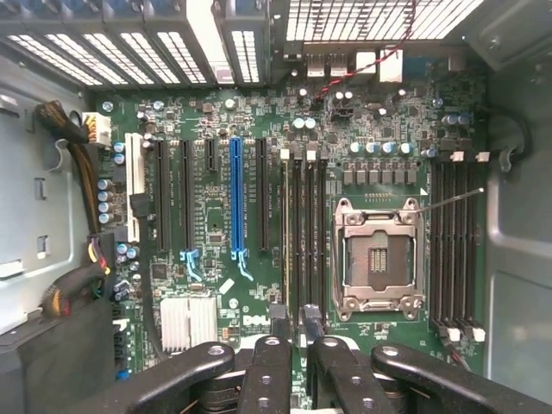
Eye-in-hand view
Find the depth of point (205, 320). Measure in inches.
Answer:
11.0
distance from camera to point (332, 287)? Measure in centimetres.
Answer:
28.6
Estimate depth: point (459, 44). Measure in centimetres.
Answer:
24.6
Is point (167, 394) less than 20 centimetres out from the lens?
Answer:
Yep
